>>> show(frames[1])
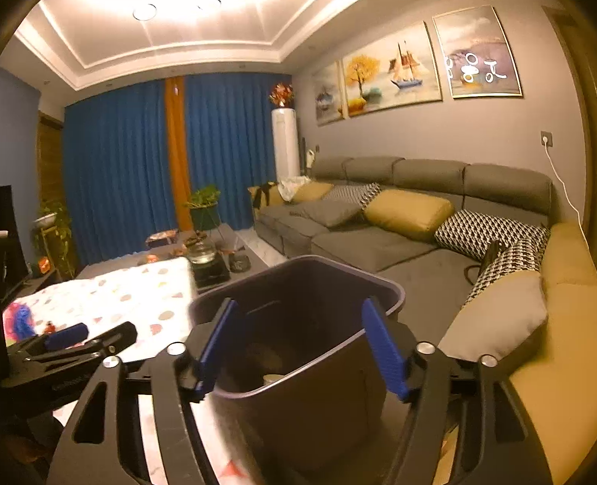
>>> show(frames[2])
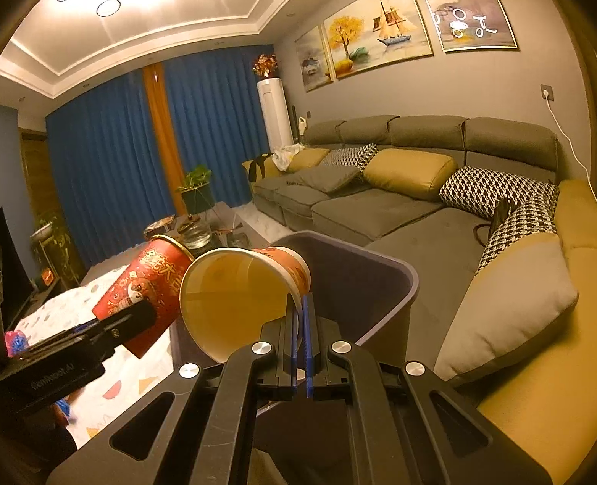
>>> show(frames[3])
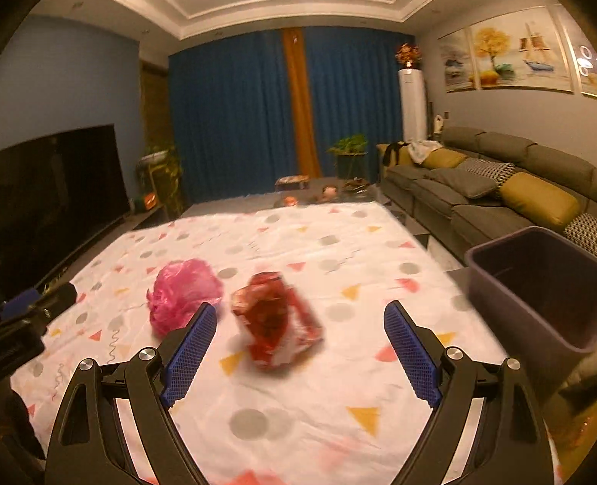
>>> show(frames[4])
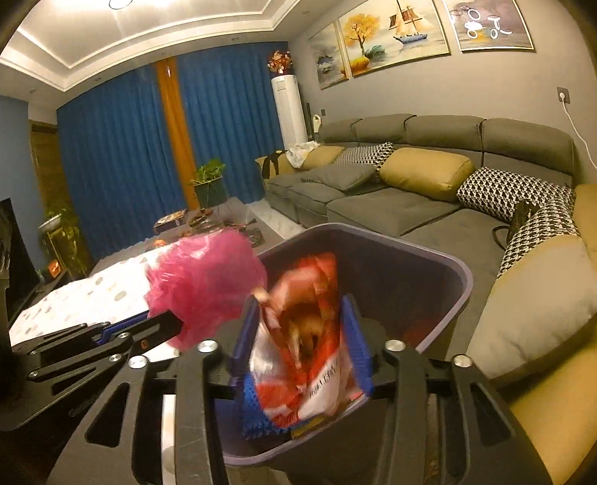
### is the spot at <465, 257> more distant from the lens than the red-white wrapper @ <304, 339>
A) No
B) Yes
B

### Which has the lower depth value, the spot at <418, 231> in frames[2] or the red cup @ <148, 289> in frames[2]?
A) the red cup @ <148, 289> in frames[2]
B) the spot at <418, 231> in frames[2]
A

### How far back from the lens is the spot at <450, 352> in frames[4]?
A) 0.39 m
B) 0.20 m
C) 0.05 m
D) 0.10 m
A

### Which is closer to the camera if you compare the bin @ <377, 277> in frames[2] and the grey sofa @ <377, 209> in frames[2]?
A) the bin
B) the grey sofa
A

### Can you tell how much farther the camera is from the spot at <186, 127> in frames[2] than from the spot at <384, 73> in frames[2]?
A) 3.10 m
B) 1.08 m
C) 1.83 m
B

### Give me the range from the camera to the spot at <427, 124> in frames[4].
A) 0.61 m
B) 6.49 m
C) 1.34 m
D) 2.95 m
C

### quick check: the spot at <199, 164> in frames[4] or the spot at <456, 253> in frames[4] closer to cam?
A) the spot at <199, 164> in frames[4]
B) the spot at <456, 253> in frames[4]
B

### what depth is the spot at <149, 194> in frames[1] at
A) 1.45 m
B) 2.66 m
B

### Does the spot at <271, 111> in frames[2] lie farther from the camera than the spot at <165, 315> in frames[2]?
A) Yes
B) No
A

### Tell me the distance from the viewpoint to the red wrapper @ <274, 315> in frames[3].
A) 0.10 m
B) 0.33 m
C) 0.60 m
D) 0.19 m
D

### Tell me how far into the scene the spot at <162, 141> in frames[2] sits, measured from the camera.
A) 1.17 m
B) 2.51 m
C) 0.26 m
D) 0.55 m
B

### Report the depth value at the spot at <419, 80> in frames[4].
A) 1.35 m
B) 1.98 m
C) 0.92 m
A

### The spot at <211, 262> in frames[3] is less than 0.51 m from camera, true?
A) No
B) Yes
B

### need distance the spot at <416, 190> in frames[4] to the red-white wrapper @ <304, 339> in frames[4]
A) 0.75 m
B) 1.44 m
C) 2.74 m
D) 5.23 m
B

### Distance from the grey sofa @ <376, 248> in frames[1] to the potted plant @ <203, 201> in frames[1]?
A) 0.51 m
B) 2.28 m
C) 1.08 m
C

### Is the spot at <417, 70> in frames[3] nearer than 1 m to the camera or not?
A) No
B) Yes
A

